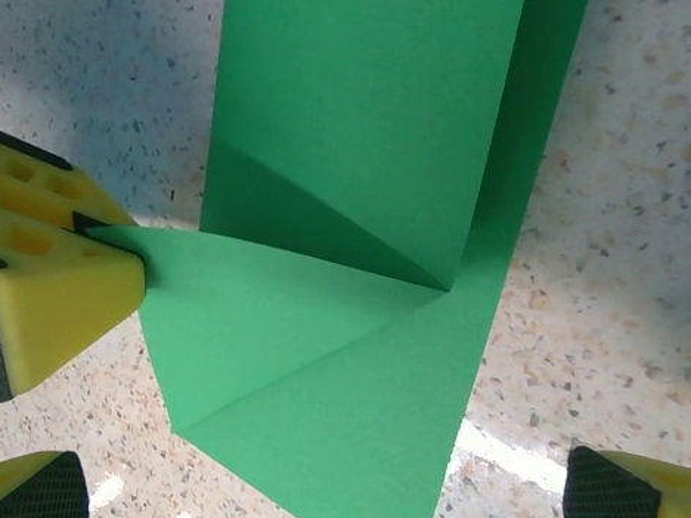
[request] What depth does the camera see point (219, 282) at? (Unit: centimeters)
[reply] 14.5 centimeters
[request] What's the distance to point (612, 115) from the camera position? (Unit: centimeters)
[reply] 11.6 centimeters
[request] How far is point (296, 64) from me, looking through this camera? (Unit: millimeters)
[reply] 149 millimeters
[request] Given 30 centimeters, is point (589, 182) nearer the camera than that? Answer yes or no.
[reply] Yes
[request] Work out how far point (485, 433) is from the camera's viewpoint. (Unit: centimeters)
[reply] 13.7 centimeters
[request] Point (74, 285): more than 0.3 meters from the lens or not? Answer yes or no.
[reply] No
